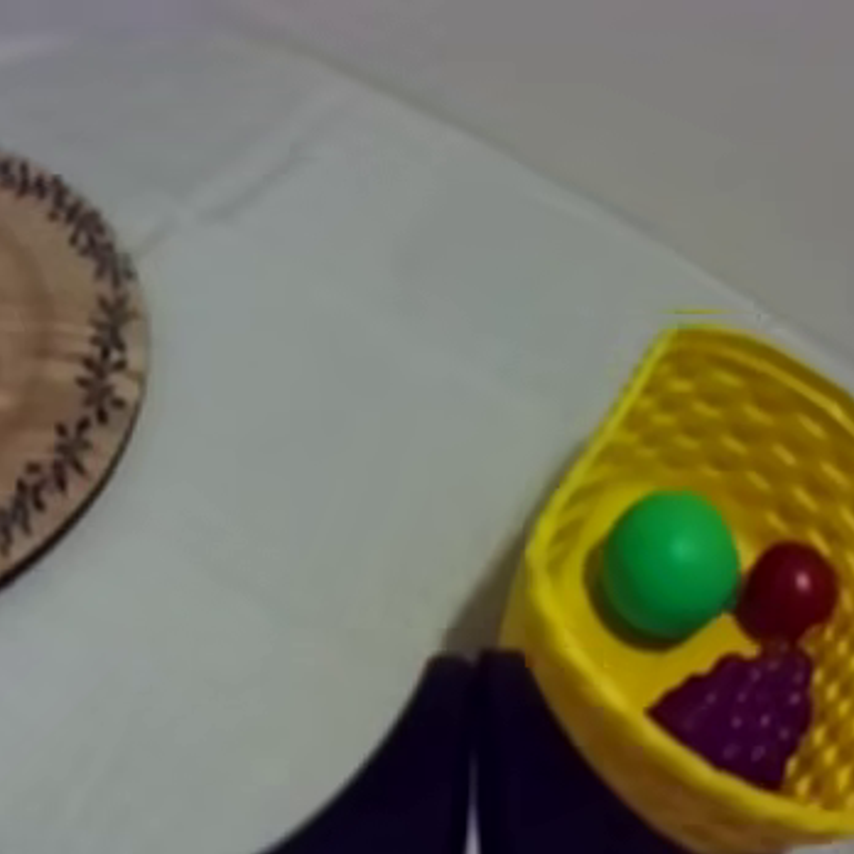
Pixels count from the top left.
the green fruit at [668, 565] width estimate: 6.3cm
the small red fruit at [788, 590] to the green fruit at [668, 565] straight line: 7.2cm
